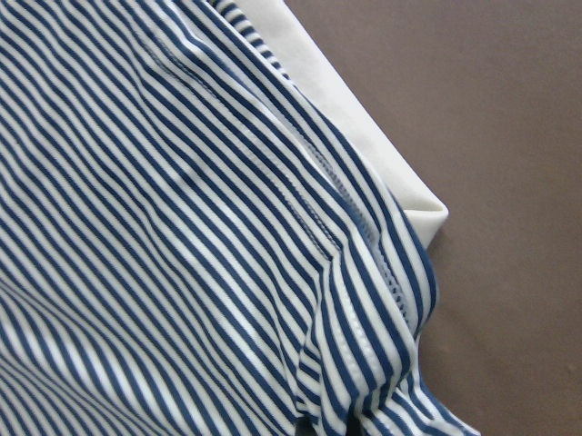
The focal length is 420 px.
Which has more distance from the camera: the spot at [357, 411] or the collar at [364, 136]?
the collar at [364, 136]
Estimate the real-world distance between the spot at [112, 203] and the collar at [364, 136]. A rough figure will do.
12 cm
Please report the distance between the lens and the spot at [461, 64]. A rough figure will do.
19 cm
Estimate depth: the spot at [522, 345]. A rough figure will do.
19 cm
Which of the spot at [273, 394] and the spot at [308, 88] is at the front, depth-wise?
the spot at [273, 394]
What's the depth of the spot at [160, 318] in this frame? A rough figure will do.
19 cm
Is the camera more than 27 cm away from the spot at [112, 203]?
no
